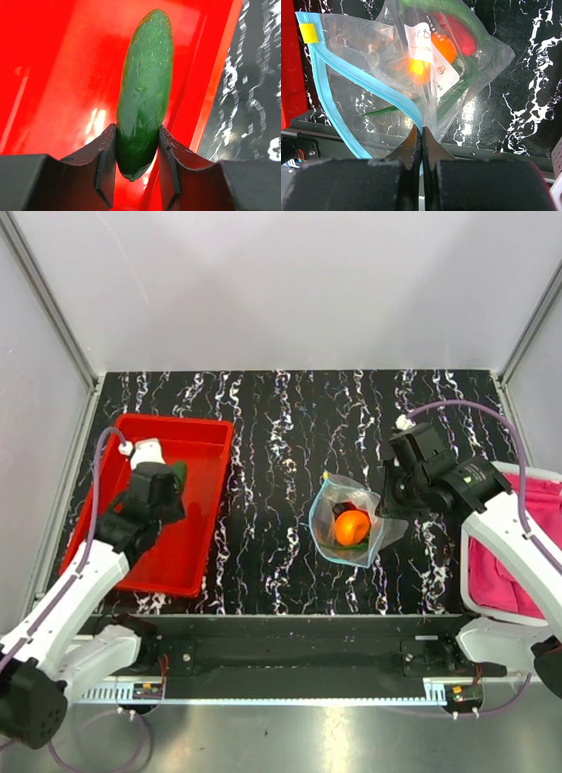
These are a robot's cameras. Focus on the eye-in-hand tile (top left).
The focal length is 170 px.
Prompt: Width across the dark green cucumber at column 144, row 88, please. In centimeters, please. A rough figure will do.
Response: About 4 cm.

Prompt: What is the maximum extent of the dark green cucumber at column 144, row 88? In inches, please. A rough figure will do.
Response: About 6 in.

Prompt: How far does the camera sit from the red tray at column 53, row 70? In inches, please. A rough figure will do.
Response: About 11 in.

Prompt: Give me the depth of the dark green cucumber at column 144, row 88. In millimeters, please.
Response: About 117 mm.

